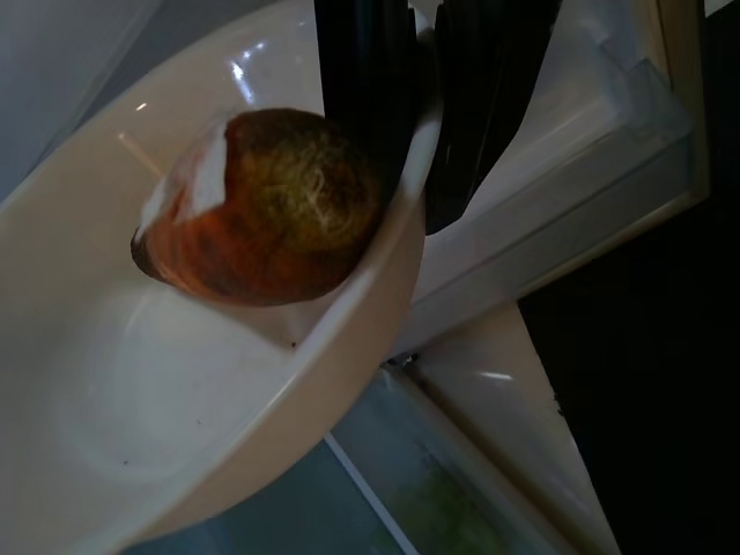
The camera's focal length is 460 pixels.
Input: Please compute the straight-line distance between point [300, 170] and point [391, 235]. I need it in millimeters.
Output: 15 millimeters.
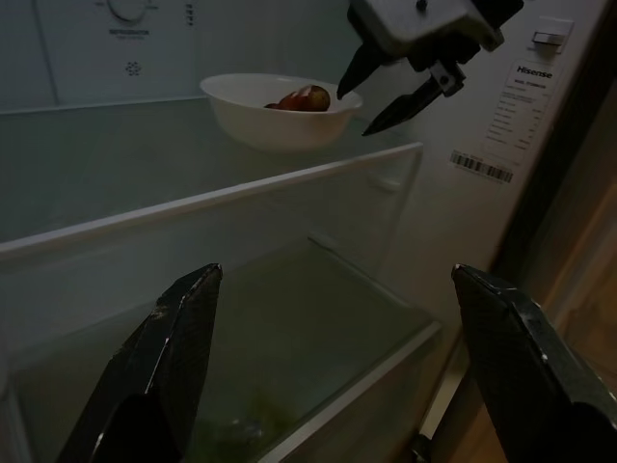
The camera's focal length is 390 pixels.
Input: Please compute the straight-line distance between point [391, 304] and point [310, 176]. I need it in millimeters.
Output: 285 millimeters.
